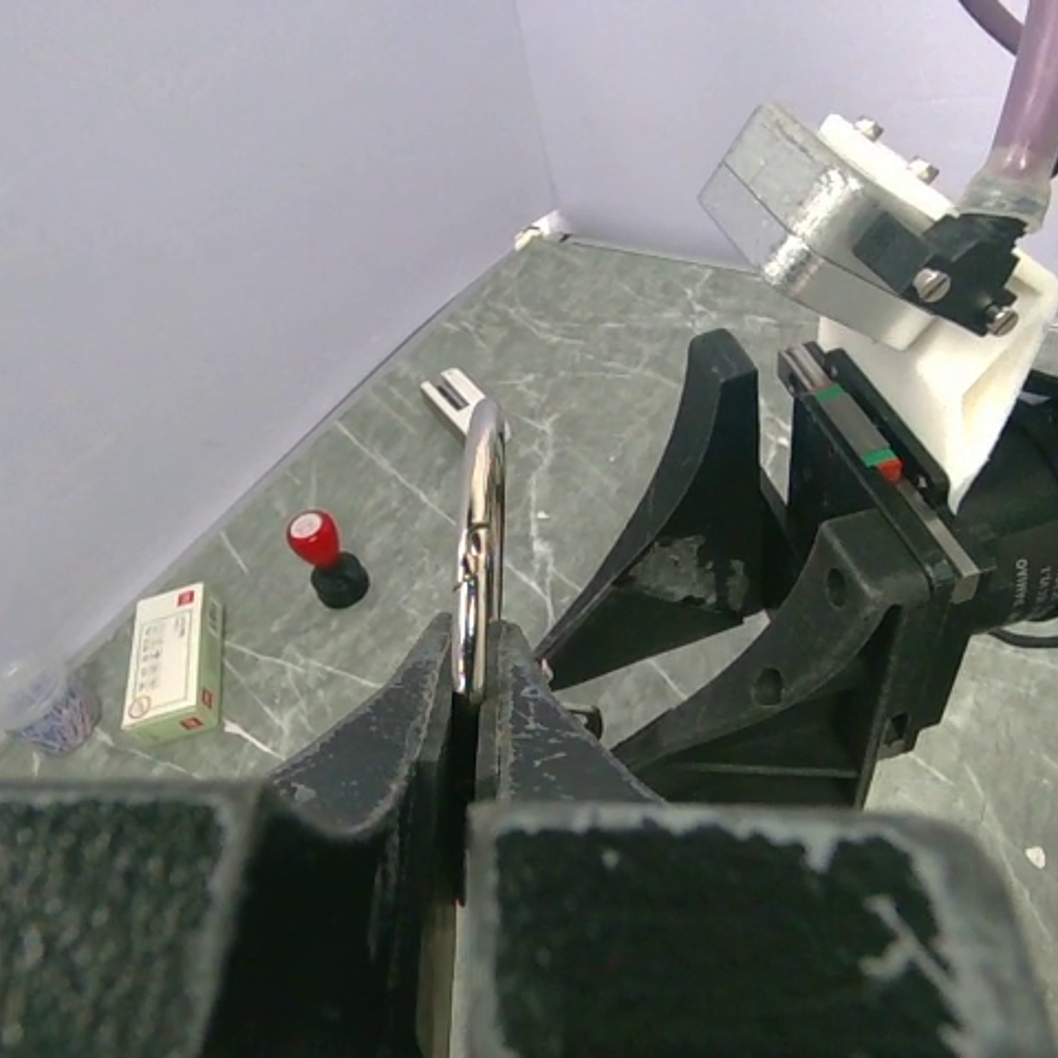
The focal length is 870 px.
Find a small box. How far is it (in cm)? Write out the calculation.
Pixel: (175, 662)
Edges: (170, 738), (176, 588)
Span in the image = sqrt((176 - 170)**2 + (738 - 588)**2) = 150 px
Actual span ~ 11.4 cm
Depth = focal length * actual span / span in the image = 870 * 11.4 / 150 = 66.1 cm
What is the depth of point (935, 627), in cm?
17.3
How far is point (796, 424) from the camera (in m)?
0.206
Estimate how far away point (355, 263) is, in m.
0.801
